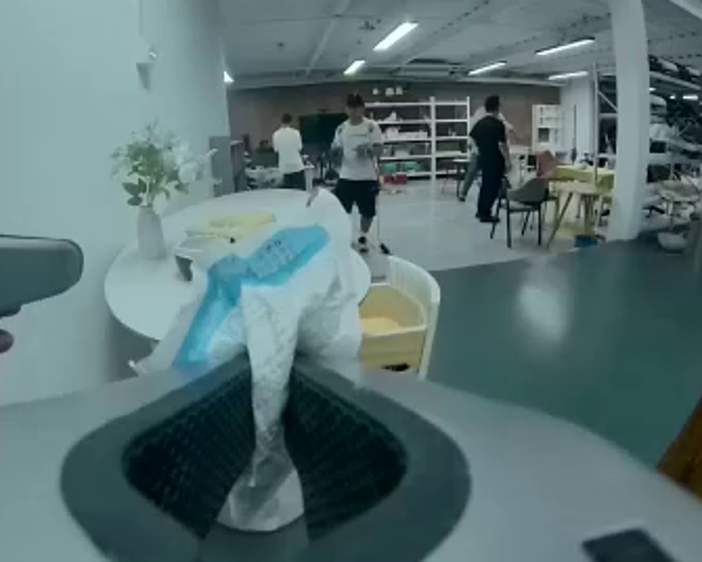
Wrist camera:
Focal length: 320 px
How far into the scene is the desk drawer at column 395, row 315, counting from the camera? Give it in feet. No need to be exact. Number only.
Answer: 3
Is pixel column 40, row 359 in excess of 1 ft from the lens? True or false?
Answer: true
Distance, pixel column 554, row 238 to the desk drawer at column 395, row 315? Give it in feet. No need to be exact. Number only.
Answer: 11
